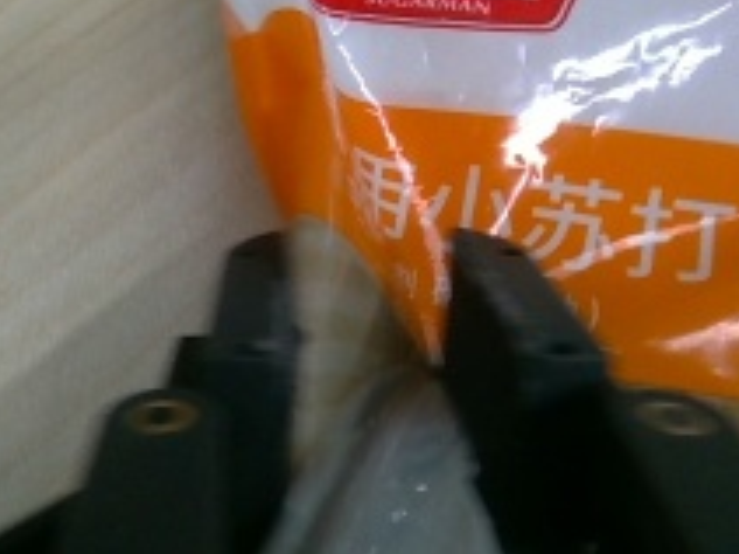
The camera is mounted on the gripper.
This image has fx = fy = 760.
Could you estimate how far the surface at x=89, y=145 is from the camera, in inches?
4.6
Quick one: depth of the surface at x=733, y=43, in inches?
4.7
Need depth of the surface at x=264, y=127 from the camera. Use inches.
4.0
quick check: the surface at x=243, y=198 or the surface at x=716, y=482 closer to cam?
surface at x=716, y=482
